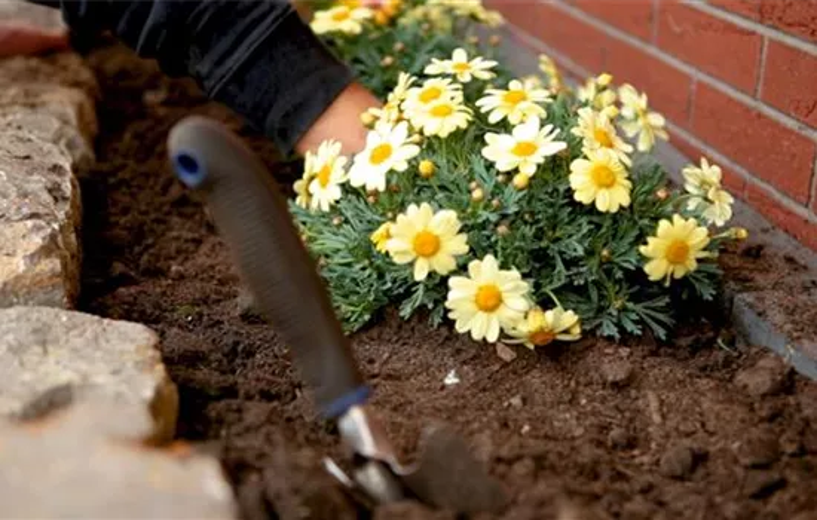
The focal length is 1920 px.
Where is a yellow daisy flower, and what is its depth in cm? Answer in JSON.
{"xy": [487, 299], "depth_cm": 117.1}
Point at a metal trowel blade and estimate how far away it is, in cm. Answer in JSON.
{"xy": [452, 476], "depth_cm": 98.9}
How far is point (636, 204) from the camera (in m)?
1.24
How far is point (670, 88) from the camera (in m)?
1.55
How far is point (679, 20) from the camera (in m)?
1.52
